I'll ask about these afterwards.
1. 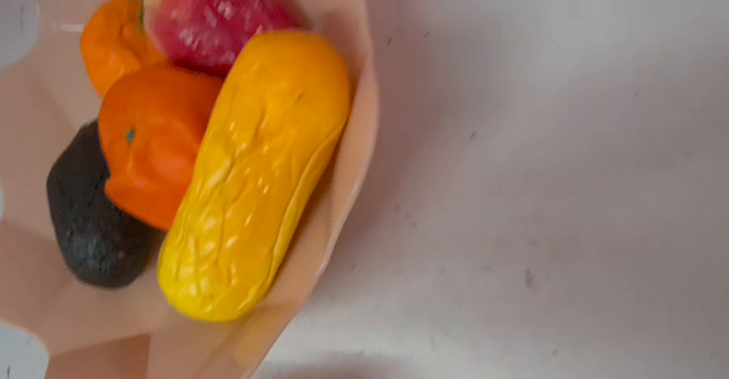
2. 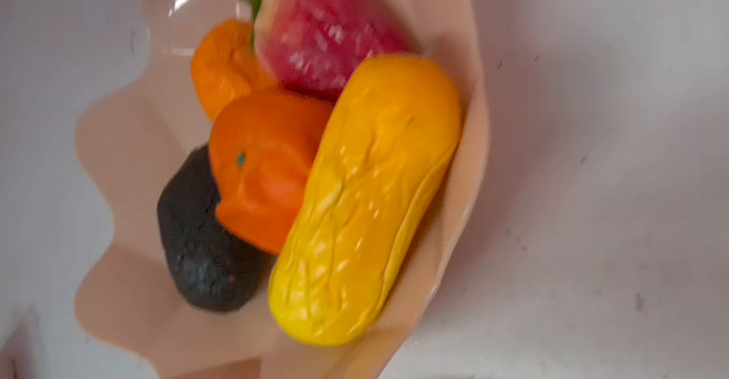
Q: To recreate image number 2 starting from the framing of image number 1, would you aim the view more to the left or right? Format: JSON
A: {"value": "left"}
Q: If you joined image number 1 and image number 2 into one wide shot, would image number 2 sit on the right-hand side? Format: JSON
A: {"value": "no"}
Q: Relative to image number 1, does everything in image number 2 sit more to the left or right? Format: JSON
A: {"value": "right"}
